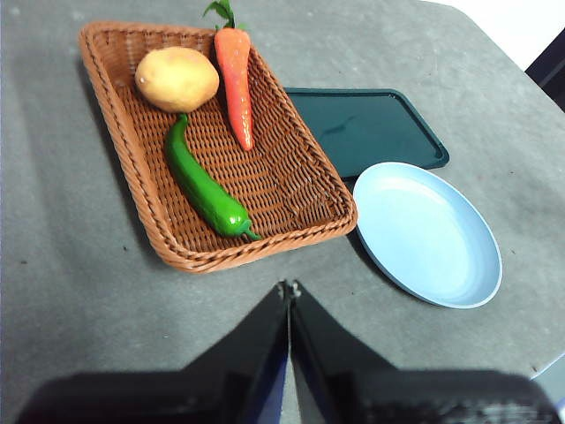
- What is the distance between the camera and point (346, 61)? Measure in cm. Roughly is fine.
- 67 cm
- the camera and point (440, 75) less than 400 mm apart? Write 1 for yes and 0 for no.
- 0
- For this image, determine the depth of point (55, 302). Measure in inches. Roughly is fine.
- 12 in
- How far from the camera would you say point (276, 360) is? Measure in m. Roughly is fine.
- 0.10 m
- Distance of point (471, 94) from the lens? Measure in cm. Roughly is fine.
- 78 cm
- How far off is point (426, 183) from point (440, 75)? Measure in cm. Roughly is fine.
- 35 cm
